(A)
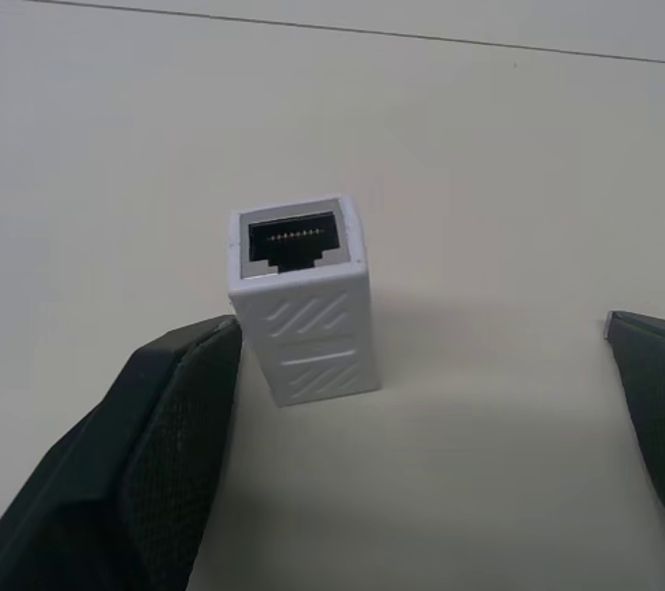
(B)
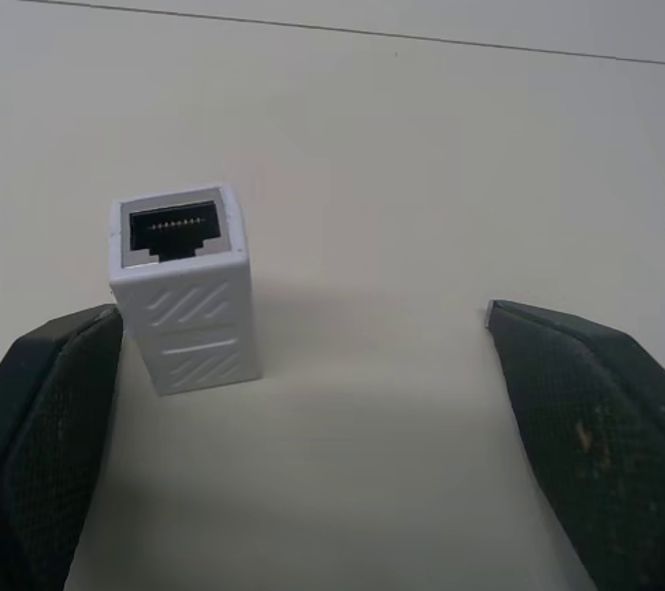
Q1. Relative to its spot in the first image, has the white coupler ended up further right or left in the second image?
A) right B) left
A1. B) left

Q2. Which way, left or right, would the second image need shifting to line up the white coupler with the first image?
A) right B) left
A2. A) right

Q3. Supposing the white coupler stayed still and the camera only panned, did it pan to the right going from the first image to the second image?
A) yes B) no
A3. A) yes

